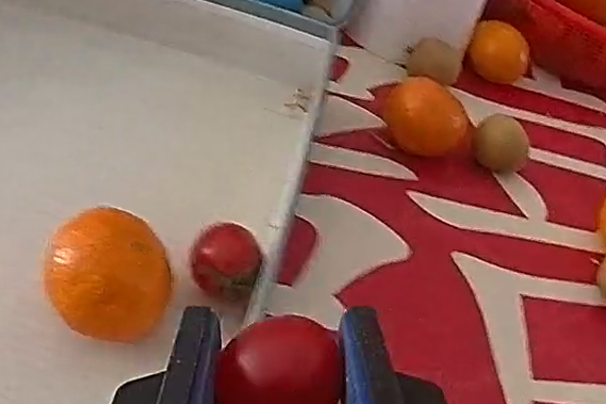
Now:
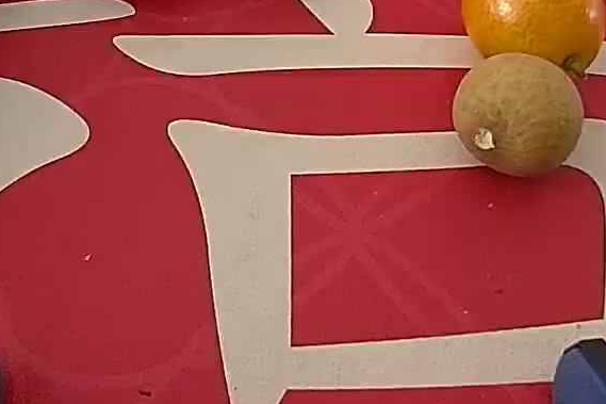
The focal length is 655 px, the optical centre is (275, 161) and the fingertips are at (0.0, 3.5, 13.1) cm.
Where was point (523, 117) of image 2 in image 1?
out of view
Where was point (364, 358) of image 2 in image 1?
[564, 390]
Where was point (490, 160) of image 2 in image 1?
out of view
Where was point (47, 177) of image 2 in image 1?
[388, 271]
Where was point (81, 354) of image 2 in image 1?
[429, 371]
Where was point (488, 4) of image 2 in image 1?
out of view
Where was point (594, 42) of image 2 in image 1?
out of view
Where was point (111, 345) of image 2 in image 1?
[444, 368]
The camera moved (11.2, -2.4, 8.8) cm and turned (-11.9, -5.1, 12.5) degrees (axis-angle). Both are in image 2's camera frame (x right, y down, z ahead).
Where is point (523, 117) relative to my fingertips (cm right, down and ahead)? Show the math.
In image 1: out of view, so can't triangulate
Depth by eye ≈ 12.0 cm
Right of the camera ≈ 4.8 cm
Down from the camera ≈ -0.9 cm
Offset = (right, down, depth) - fingertips = (4.8, -0.9, 12.0) - (0.0, 3.5, 13.1) = (4.8, -4.4, -1.1) cm
Between the fingers? no
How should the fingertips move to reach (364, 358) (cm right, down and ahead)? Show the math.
In image 1: (564, 390)
Lens distortion: too large to triangulate
Depth by eye ≈ 11.3 cm
Right of the camera = (x - centre x) × depth / focal length = (364 - 275) × 11.3 / 655 = 1.5 cm
Down from the camera = (y - centre y) × depth / focal length = (358 - 161) × 11.3 / 655 = 3.4 cm
Offset = (right, down, depth) - fingertips = (1.5, 3.4, 11.3) - (0.0, 3.5, 13.1) = (1.5, -0.1, -1.8) cm
Between the fingers? yes
